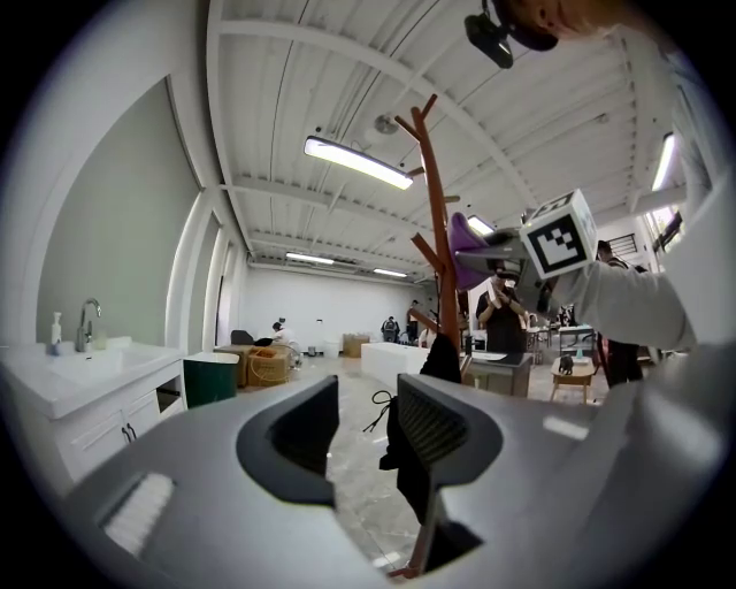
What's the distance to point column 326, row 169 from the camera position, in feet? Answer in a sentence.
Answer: Measured from the camera, point column 326, row 169 is 6.1 feet away.
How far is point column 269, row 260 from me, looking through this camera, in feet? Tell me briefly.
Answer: Point column 269, row 260 is at a depth of 13.8 feet.
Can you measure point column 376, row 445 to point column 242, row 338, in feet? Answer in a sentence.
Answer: In the real scene, point column 376, row 445 and point column 242, row 338 are separated by 8.9 feet, point to point.
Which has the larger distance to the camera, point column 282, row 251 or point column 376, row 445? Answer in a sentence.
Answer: Comparing how far point column 282, row 251 and point column 376, row 445 are from the camera, the farther is point column 282, row 251.
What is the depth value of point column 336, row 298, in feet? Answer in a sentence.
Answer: From the viewpoint of this photo, point column 336, row 298 is 15.6 feet away.
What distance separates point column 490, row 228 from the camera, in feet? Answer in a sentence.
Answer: Point column 490, row 228 has a depth from the camera of 8.0 feet.
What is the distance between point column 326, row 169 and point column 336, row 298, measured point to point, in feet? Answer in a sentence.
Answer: The real-world distance between point column 326, row 169 and point column 336, row 298 is approximately 11.1 feet.
